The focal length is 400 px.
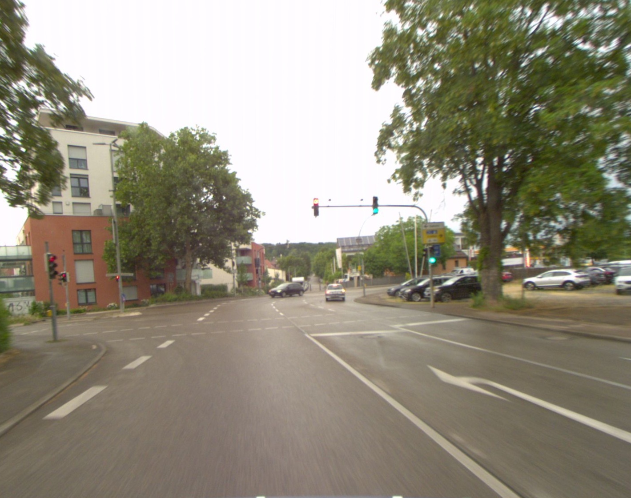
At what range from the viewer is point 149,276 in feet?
120

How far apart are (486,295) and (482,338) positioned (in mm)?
8493

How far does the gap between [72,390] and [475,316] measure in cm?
1543

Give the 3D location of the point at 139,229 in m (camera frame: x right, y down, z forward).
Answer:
(-15.99, -1.77, 34.97)

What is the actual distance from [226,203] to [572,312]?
88.6ft

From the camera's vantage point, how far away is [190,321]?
62.4ft

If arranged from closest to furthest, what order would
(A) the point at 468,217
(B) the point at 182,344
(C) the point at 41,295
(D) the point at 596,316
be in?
(B) the point at 182,344 → (D) the point at 596,316 → (A) the point at 468,217 → (C) the point at 41,295

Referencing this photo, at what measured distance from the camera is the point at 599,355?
9062mm

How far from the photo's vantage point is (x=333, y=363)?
8.53 m

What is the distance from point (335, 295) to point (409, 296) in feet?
24.1

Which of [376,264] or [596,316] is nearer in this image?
[596,316]

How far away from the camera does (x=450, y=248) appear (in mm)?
66433

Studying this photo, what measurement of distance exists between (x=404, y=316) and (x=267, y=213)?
2236 cm

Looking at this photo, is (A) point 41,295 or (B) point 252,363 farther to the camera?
(A) point 41,295

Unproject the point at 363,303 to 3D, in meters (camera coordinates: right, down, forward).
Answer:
(3.36, 4.08, 30.38)

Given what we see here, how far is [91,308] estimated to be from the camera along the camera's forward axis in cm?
3647

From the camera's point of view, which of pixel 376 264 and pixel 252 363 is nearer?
pixel 252 363

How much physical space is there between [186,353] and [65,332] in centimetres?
1064

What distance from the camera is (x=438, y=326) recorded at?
1484cm

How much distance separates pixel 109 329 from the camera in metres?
16.8

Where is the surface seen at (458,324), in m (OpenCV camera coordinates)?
(4.96, 2.78, 15.08)

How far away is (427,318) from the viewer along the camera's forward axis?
18.0 meters

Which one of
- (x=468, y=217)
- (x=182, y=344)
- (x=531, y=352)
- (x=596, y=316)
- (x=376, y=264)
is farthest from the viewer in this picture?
(x=376, y=264)
